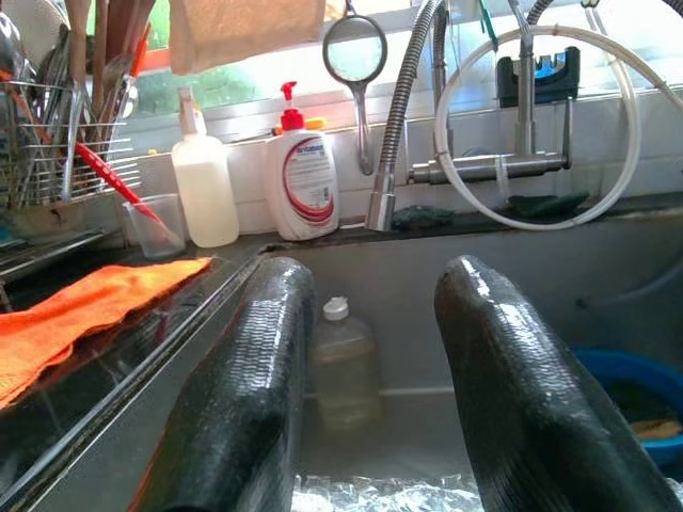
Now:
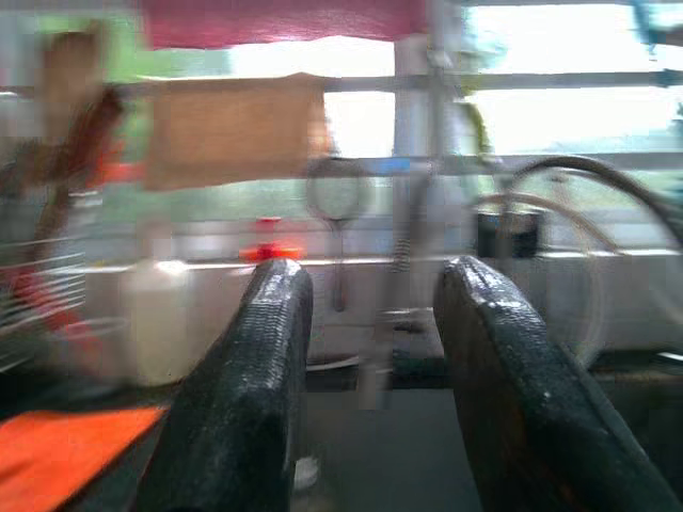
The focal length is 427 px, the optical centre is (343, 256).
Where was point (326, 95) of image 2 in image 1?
out of view
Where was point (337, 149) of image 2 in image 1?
[352, 8]
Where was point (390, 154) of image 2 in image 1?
[408, 5]
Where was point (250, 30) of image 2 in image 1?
out of view
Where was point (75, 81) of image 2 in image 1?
out of view
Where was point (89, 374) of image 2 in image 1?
[155, 239]
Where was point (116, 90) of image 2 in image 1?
out of view
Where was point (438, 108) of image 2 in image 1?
out of view
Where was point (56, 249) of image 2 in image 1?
[110, 134]
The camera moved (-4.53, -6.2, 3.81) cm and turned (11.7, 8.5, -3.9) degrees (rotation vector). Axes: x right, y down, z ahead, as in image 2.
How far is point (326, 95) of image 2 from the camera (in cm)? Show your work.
Same point in image 1: out of view, so can't triangulate
Depth by eye ≈ 52.1 cm
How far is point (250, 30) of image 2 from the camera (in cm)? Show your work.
Same point in image 1: out of view, so can't triangulate
Depth by eye ≈ 50.0 cm
